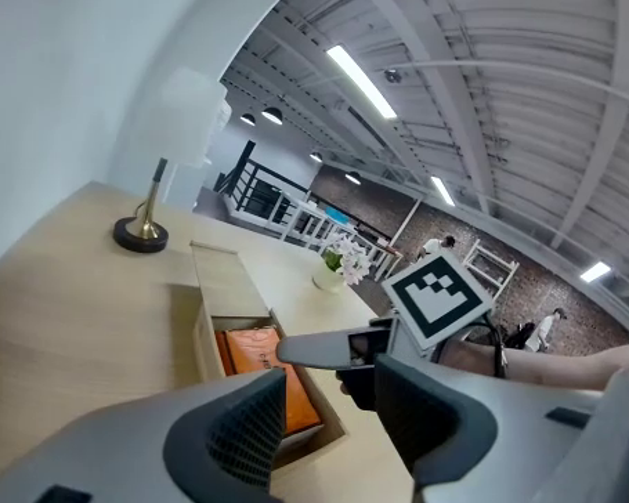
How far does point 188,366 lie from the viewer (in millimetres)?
246

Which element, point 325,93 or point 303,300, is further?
point 325,93

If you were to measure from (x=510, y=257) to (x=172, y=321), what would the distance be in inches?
221.93

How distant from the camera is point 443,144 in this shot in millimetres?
3105

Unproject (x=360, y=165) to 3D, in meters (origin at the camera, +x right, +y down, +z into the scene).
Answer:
(1.211, -2.354, 5.349)

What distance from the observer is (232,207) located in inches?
138.77

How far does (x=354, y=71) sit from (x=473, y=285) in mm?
2536

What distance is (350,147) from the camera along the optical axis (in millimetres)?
4932

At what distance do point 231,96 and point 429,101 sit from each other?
181.34 inches

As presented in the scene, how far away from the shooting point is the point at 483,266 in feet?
12.900

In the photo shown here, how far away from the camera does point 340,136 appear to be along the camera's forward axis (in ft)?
15.568

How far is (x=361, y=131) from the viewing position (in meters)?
4.340

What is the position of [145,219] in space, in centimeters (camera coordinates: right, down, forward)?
(-38.2, -7.6, 40.5)

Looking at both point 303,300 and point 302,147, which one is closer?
point 303,300

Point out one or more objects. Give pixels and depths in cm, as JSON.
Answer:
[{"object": "container", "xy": [223, 282], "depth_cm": 34.9}, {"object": "pack", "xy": [253, 351], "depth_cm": 24.0}]

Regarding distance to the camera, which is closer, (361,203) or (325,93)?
(325,93)

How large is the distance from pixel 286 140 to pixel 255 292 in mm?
5801

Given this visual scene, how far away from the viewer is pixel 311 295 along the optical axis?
646 millimetres
